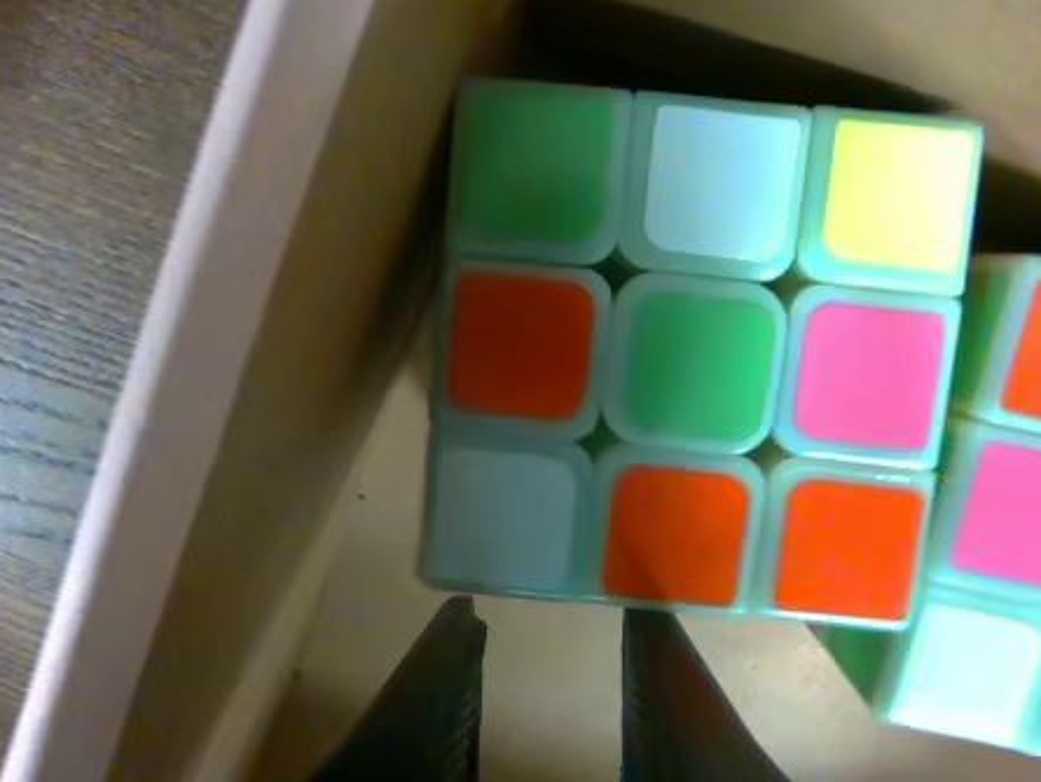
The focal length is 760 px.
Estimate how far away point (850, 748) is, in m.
0.152
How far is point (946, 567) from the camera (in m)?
0.086
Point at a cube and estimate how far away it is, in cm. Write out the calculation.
Location: (714, 148)
Edges: (630, 178), (800, 196)
Span in pixels = √((800 - 630)² + (196 - 178)²) = 171 px
Real span ≈ 1.8 cm
Depth = focal length · real span / span in pixels = 760 · 1.8 / 171 = 8.0 cm
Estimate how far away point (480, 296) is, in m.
0.082
